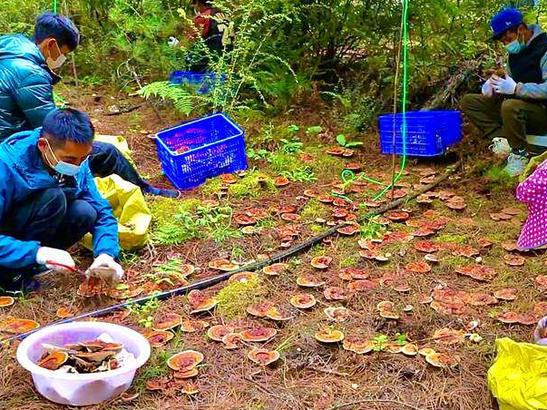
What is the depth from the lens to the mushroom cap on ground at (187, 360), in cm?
336.5
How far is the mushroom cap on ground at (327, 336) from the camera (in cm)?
356.2
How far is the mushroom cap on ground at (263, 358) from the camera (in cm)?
340.4
